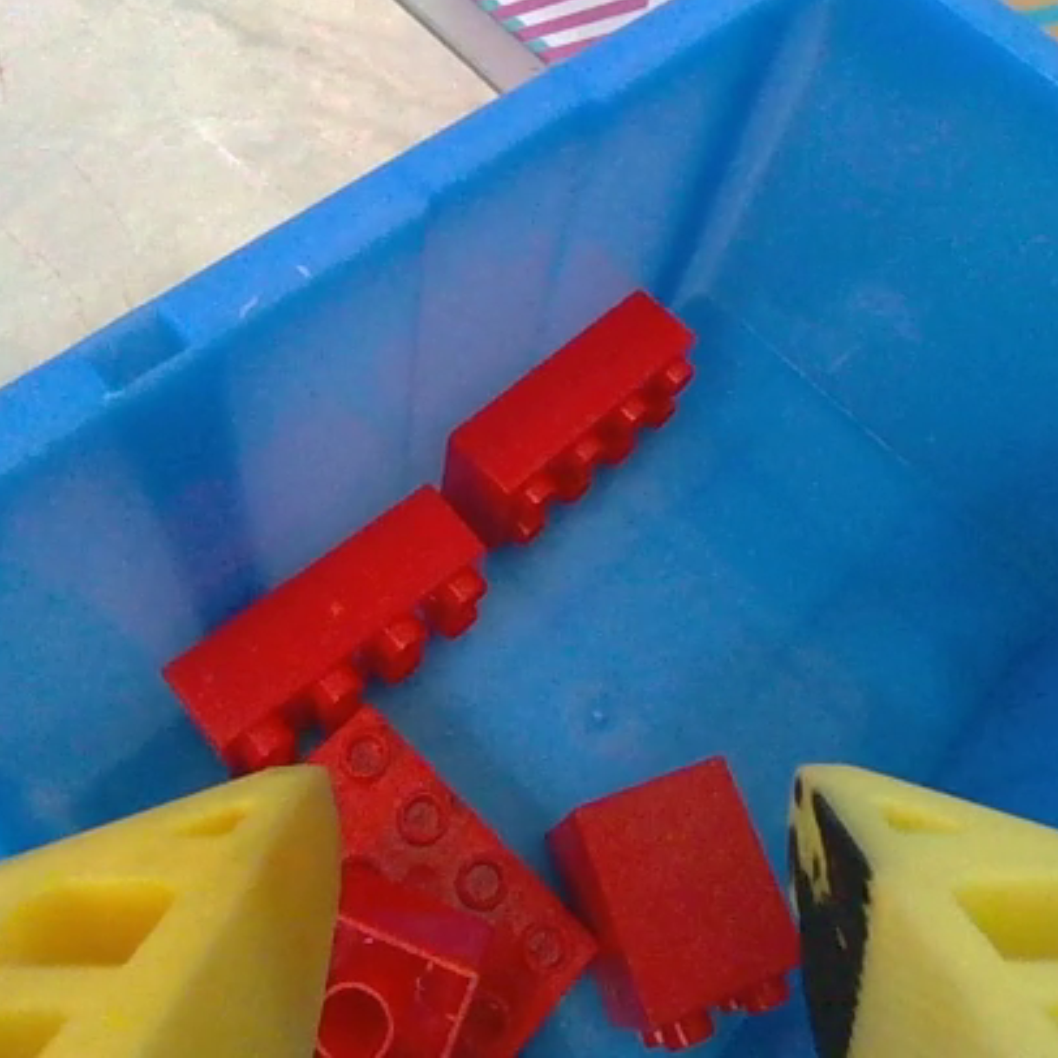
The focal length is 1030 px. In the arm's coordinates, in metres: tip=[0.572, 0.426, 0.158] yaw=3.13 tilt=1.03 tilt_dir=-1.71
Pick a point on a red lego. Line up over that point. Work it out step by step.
Red lego: at (668, 874)
Going straight down, the gripper lands at: (449, 932)
Gap right in the picture ≈ 0.040 m
Gap up in the picture ≈ 0.010 m
Picture right, in the arm's axes = (cos(yaw), sin(yaw)) = (cos(3.13), sin(3.13)) = (-1.000, 0.012)
Picture up, in the arm's axes = (-sin(yaw), cos(yaw)) = (-0.012, -1.000)
Move = gap right × picture right + gap up × picture up = 0.040 × (-1.000, 0.012) + 0.010 × (-0.012, -1.000) = (-0.040, -0.010) m
New position = tip + move = (0.572, 0.426) + (-0.040, -0.010) = (0.532, 0.416) m
Distance to move = √((-0.040)² + (-0.010)²) = 0.041 m
Lined up before moving (within 0.02 m)? 0.041 ≥ 0.02, so no
